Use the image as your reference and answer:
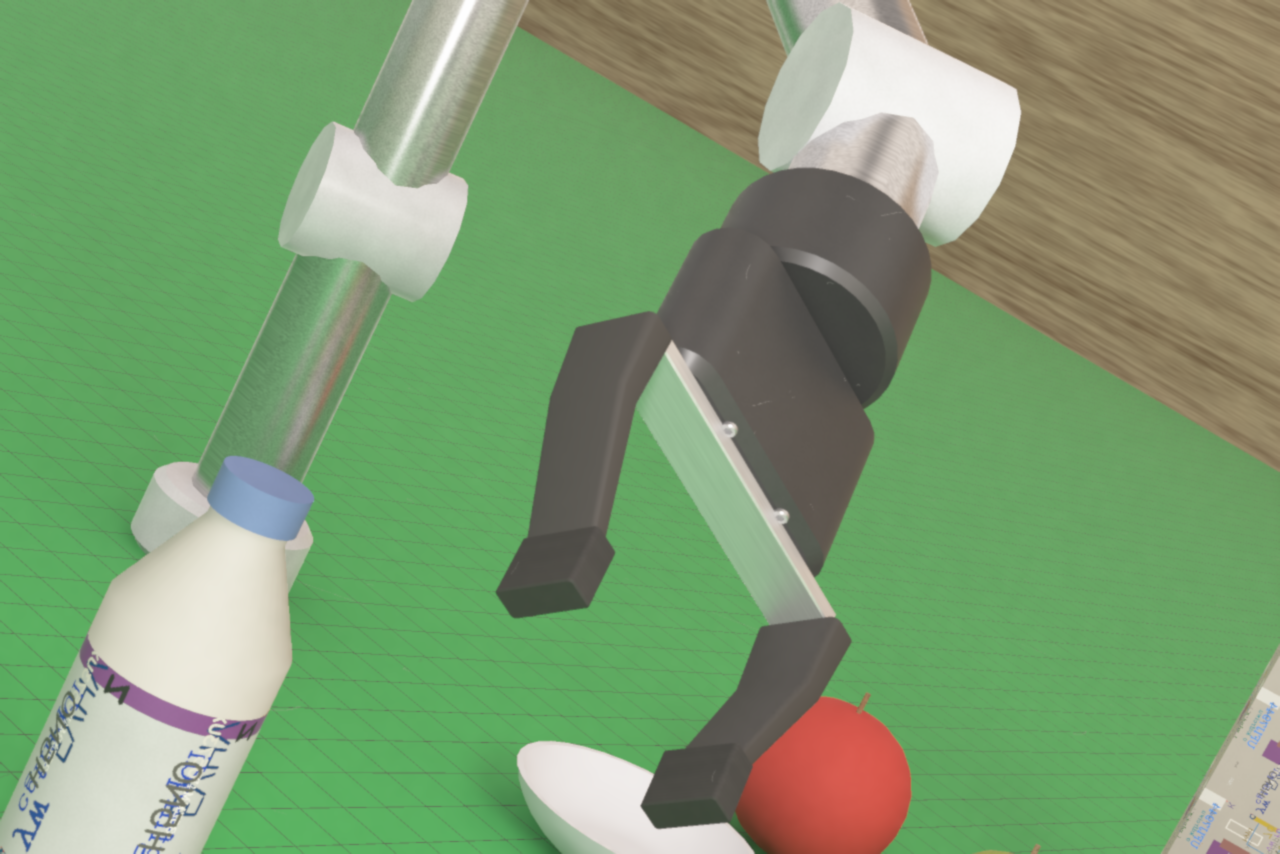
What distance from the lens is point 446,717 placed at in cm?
121.3

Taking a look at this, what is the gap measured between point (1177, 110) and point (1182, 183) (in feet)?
0.35

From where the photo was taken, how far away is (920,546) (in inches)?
81.04

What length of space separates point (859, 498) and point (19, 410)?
3.026 ft

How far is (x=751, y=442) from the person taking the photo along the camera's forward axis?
77.3cm

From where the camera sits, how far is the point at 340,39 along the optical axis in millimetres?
3258

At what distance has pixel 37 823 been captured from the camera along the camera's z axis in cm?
82.2

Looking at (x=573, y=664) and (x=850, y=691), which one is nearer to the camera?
(x=573, y=664)

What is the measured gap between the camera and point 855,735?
3.992ft

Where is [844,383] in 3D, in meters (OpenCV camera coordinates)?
(0.063, -0.013, 0.822)

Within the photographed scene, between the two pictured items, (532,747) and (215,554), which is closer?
(215,554)

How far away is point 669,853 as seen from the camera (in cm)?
116.7

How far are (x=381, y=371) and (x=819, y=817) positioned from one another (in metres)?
0.66

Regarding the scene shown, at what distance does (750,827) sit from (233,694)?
461mm

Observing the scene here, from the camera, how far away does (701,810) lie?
73.4 centimetres

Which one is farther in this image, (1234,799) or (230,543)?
(1234,799)

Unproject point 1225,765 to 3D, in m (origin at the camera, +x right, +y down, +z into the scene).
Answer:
(0.254, 0.147, 1.166)
